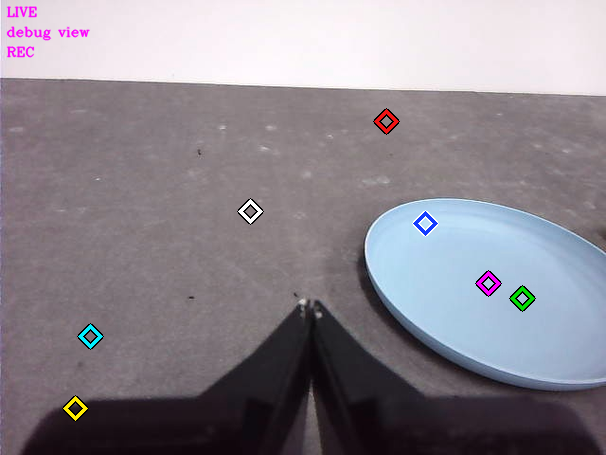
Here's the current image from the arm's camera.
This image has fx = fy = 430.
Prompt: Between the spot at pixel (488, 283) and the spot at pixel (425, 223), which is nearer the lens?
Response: Pretty sure it's the spot at pixel (488, 283).

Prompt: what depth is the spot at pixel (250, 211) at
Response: The spot at pixel (250, 211) sits about 404 millimeters away.

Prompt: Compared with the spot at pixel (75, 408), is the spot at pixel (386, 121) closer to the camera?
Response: no

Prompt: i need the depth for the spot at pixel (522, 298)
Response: That's 329 millimeters.

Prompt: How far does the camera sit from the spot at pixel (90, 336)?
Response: 265 millimeters from the camera.

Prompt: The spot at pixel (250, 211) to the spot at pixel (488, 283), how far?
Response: Best guess: 215 millimeters.

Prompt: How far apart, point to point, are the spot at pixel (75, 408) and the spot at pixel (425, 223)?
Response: About 364 millimeters.

